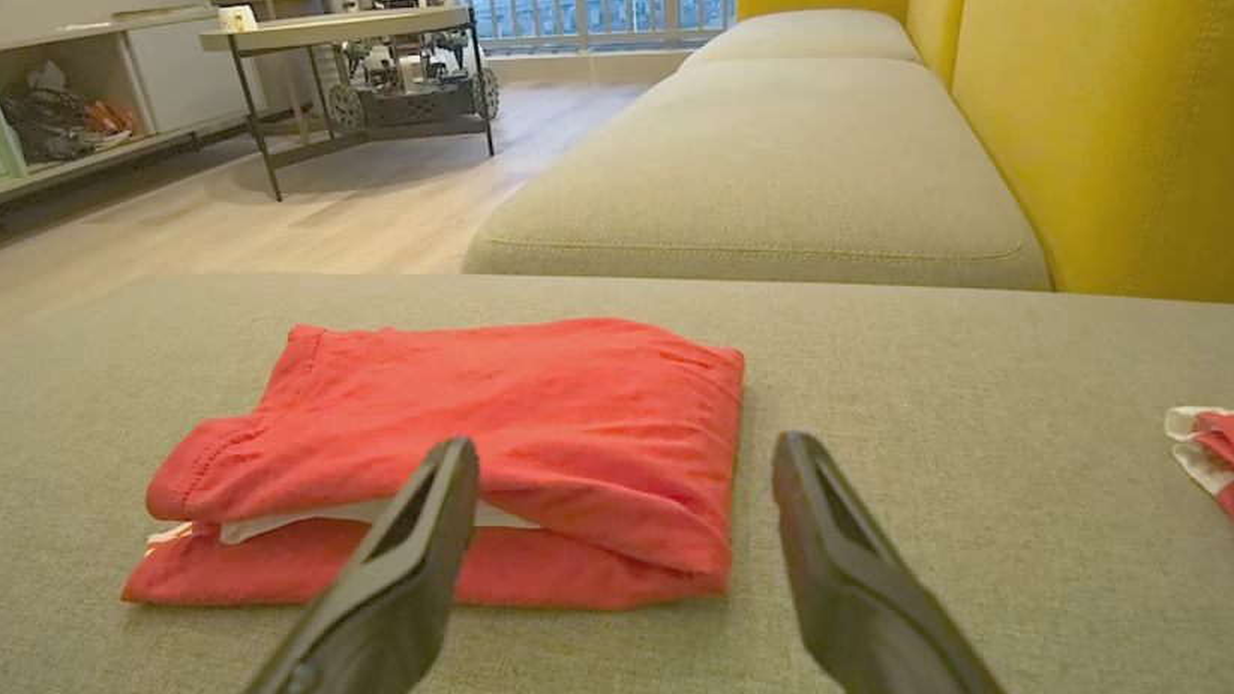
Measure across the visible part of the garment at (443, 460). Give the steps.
Physical size ~ 20.5 cm
Endpoints: (168, 458), (732, 464)
Size in the image = sqrt((732 - 168)**2 + (464 - 458)**2) = 564 px
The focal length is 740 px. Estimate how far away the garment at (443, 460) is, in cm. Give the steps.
Depth = focal length * physical size / size in the image = 740 * 20.5 / 564 = 26.9 cm
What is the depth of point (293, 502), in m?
0.249
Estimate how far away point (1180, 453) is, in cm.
28.1
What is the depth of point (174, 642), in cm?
25.2
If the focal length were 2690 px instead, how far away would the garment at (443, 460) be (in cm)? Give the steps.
Depth = focal length * physical size / size in the image = 2690 * 20.5 / 564 = 97.8 cm
